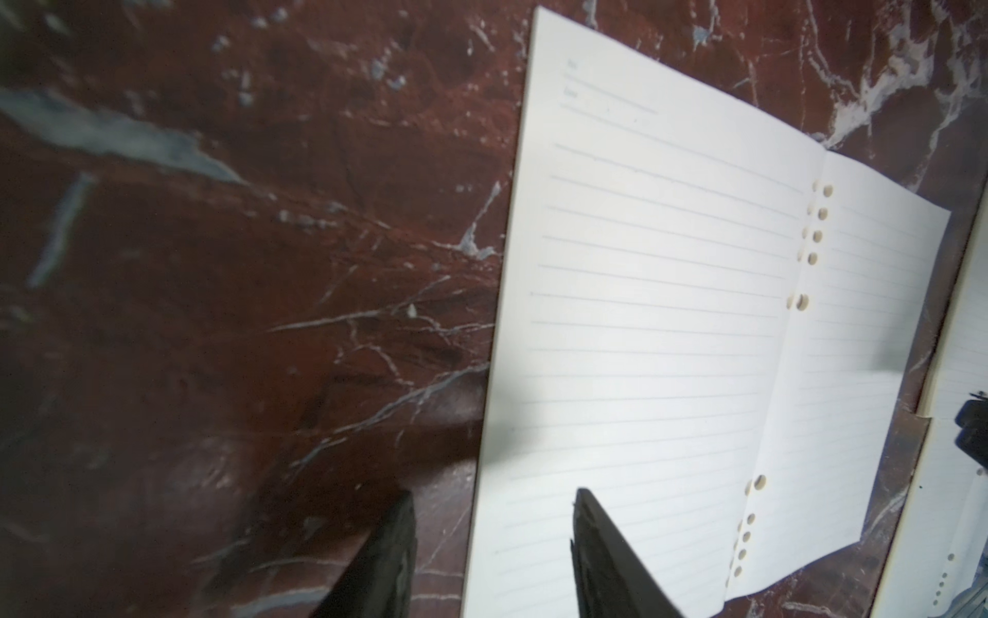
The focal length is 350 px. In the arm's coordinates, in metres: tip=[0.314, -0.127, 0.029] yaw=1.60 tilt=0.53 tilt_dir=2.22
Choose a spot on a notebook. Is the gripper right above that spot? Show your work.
Notebook: at (718, 262)
Going straight down, the gripper lands at: (473, 474)
Error right in the picture ≈ 0.105 m
Error up in the picture ≈ 0.059 m
Picture right, in the arm's axes = (cos(yaw), sin(yaw)) = (cos(1.60), sin(1.60)) = (-0.029, 1.000)
Picture up, in the arm's axes = (-sin(yaw), cos(yaw)) = (-1.000, -0.029)
Move = error right × picture right + error up × picture up = 0.105 × (-0.029, 1.000) + 0.059 × (-1.000, -0.029) = (-0.062, 0.103) m
Target = tip + move = (0.314, -0.127) + (-0.062, 0.103) = (0.252, -0.024) m
Length of the move = √((-0.062)² + 0.103²) = 0.120 m
Lined up (within 0.02 m)? 0.120 ≥ 0.02, so no
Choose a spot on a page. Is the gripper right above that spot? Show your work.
Page: at (872, 228)
Going straight down, the gripper lands at: (473, 474)
Error right in the picture ≈ 0.227 m
Error up in the picture ≈ 0.073 m
Picture right, in the arm's axes = (cos(yaw), sin(yaw)) = (cos(1.60), sin(1.60)) = (-0.029, 1.000)
Picture up, in the arm's axes = (-sin(yaw), cos(yaw)) = (-1.000, -0.029)
Move = error right × picture right + error up × picture up = 0.227 × (-0.029, 1.000) + 0.073 × (-1.000, -0.029) = (-0.080, 0.225) m
Target = tip + move = (0.314, -0.127) + (-0.080, 0.225) = (0.234, 0.098) m
Length of the move = √((-0.080)² + 0.225²) = 0.239 m
Lined up (within 0.02 m)? 0.239 ≥ 0.02, so no
